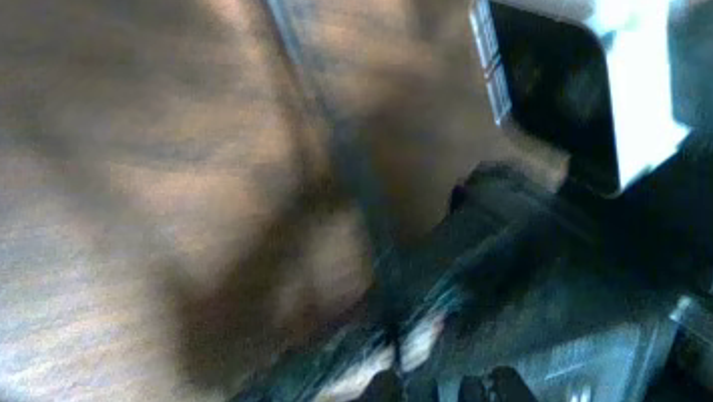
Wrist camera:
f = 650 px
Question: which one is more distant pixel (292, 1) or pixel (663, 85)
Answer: pixel (292, 1)

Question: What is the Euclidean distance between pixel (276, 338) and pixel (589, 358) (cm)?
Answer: 7.6 cm

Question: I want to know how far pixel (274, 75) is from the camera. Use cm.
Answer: 14.9 cm

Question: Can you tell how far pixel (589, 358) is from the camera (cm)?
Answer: 12.5 cm

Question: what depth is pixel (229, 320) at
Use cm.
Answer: 15.2 cm

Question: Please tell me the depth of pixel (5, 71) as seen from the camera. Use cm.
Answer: 10.9 cm

